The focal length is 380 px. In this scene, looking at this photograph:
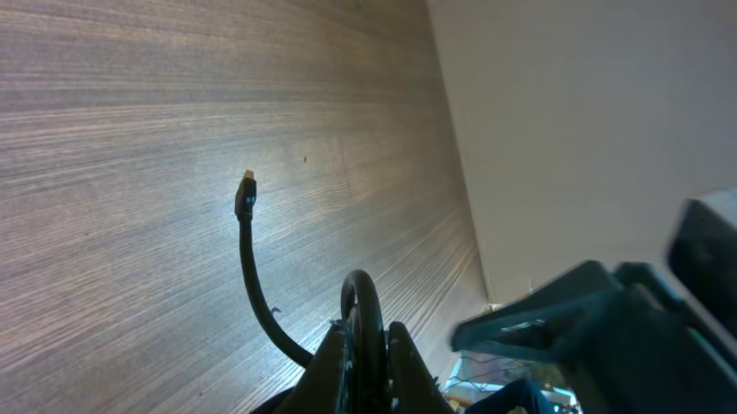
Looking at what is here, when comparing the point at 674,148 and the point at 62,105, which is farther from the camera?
the point at 674,148

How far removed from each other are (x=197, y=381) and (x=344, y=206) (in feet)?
0.902

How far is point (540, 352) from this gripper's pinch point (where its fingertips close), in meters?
0.142

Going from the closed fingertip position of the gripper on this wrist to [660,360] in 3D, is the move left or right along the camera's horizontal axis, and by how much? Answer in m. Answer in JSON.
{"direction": "right", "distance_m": 0.122}

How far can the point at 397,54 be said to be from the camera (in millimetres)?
708

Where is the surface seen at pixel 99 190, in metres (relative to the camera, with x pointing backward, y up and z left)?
(-0.274, 0.013, 0.200)

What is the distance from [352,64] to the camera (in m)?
0.575

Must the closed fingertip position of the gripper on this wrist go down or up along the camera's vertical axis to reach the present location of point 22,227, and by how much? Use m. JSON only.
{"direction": "up", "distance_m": 0.021}

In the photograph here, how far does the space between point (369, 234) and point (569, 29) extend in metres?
0.606

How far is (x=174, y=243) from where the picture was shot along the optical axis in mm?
315

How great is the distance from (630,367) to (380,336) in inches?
5.73

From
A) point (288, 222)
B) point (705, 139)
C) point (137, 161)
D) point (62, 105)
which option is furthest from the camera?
point (705, 139)

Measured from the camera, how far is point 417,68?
2.548 ft

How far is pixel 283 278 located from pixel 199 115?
188 millimetres

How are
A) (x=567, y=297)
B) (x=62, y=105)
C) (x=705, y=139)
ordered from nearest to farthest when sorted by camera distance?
(x=567, y=297), (x=62, y=105), (x=705, y=139)

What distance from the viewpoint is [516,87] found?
82.7 cm

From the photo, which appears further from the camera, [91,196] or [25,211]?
[91,196]

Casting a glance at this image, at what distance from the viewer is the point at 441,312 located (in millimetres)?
736

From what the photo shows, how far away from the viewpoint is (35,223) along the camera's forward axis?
0.241m

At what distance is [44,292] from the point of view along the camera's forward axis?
9.48 inches

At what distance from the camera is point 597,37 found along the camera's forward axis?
0.734 metres

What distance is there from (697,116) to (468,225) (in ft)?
1.585

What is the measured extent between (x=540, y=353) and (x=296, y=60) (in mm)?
423

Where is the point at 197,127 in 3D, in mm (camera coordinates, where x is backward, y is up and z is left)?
(-346, 75, 160)

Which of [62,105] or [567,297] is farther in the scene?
[62,105]

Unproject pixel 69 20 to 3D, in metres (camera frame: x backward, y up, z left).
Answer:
(-0.270, 0.138, 0.219)

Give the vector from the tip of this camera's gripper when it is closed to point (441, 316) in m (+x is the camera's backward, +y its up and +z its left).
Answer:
(-0.639, -0.181, -0.143)
